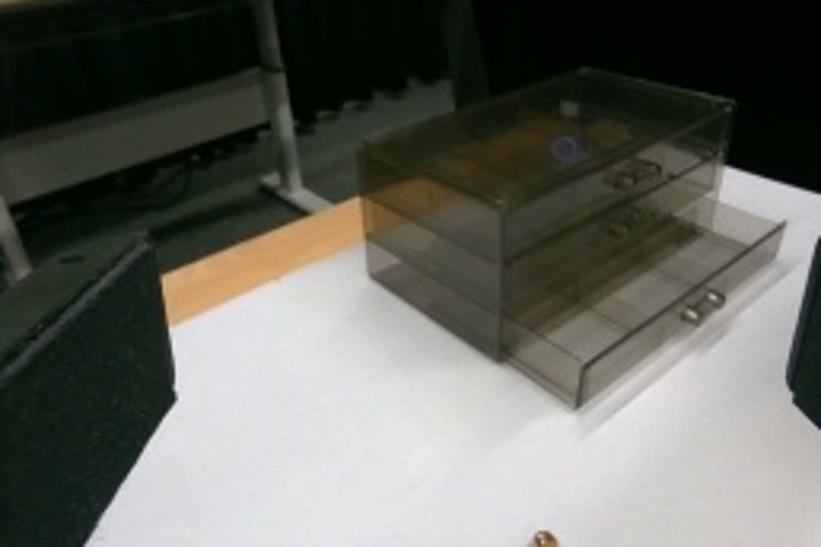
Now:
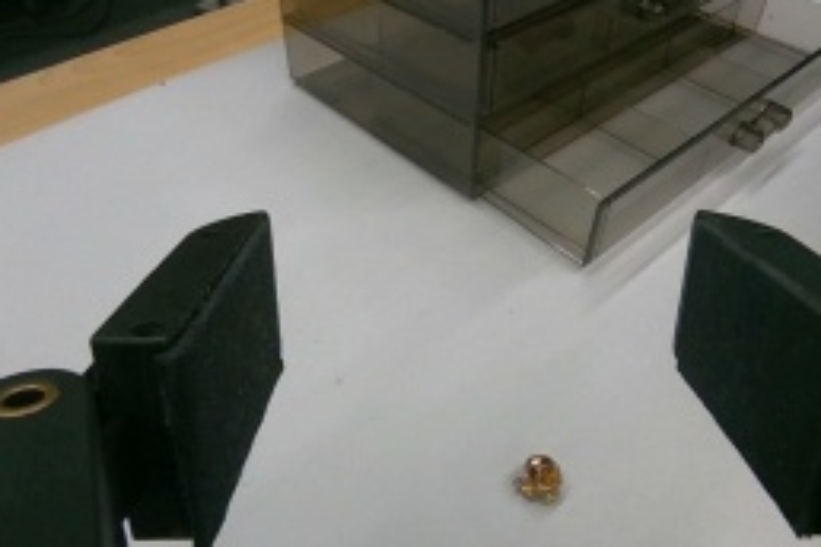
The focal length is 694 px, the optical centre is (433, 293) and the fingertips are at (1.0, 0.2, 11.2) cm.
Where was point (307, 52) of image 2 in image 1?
[380, 257]
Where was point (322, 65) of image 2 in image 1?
[391, 264]
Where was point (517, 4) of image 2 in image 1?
[523, 238]
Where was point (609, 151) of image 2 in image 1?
[596, 325]
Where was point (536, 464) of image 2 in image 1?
[541, 537]
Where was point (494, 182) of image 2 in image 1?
[514, 350]
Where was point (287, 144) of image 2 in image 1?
[366, 324]
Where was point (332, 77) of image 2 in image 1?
[398, 274]
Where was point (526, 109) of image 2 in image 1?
[540, 296]
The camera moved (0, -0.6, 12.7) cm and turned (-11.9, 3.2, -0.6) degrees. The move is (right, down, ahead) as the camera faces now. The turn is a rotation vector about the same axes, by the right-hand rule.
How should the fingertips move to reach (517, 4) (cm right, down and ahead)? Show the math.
Same point in image 1: (523, 238)
Lens distortion: small
With the camera's turn undone = (523, 238) rotated by (11.9, -3.2, 0.6) degrees = (488, 90)
Parallax in y = 90 − 4 = 86 px
Pixels from centre = 90 − 293 = -203 px
Depth = (focal length × move down − pixels from centre × move ahead) / parallax = (694 × (-0.6) − (-203) × 12.7) / 86 = (-416.4 − (-2578.1)) / 86 = 2161.7 / 86 = 25.1 cm
Right of the camera = (x − centre x) × depth / focal length = (517 − 433) × 25.1 / 694 = 3.0 cm
Down from the camera = (y − centre y) × depth / focal length = (4 − 293) × 25.1 / 694 = -10.5 cm
From the fingertips = (right, down, depth) − fingertips = (3.0, -10.5, 25.1) − (1.0, 0.2, 11.2) = (2.0, -10.7, 13.9) cm
Would the fingertips close on that exact spot? no
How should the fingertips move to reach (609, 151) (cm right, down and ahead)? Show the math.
Same point in image 1: (596, 325)
Lens distortion: small
With the camera's turn undone = (596, 325) rotated by (11.9, -3.2, 0.6) degrees = (558, 182)
Parallax in x = 558 − 609 = -51 px
Pixels from centre = 558 − 433 = 125 px
Depth = (focal length × move right − pixels from centre × move ahead) / parallax = (694 × 0 − 125 × 12.7) / (-51) = (0 − 1587.5) / (-51) = -1587.5 / (-51) = 31.1 cm
Right of the camera = (x − centre x) × depth / focal length = (609 − 433) × 31.1 / 694 = 7.9 cm
Down from the camera = (y − centre y) × depth / focal length = (151 − 293) × 31.1 / 694 = -6.4 cm
From the fingertips = (right, down, depth) − fingertips = (7.9, -6.4, 31.1) − (1.0, 0.2, 11.2) = (6.9, -6.6, 19.9) cm
Would the fingertips close on that exact spot? no
